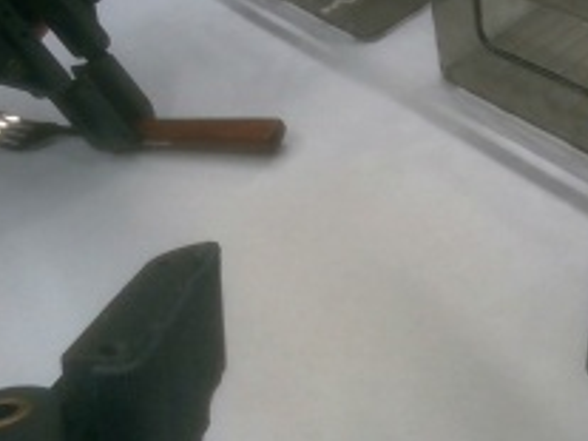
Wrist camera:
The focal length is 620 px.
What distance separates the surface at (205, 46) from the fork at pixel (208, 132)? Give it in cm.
Looks like 10.2 cm.
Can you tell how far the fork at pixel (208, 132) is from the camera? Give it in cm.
Approximately 29.9 cm.
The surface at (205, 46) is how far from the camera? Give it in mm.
I'd estimate 379 mm.
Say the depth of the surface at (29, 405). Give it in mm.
Roughly 68 mm from the viewpoint.
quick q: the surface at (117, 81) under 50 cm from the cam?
yes
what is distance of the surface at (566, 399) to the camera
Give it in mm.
I'd estimate 178 mm.
